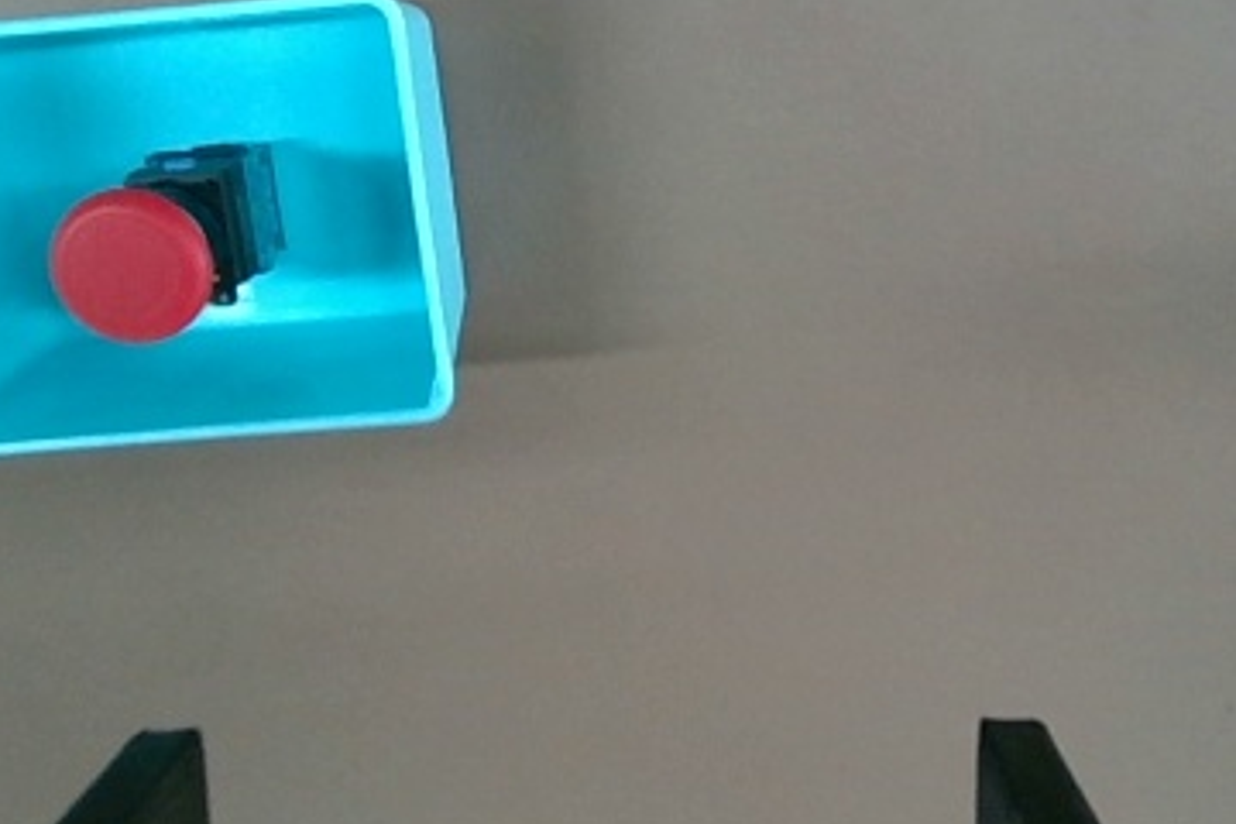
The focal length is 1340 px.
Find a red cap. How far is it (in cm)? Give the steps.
Location: (128, 259)
Endpoints: (49, 266), (214, 266)
Size in the image = 214 - 49 = 165 px
True size: about 3.9 cm
Depth = focal length * true size / size in the image = 1340 * 3.9 / 165 = 31.7 cm
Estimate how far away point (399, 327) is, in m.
0.39
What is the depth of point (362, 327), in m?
0.40
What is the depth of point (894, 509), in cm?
42.2
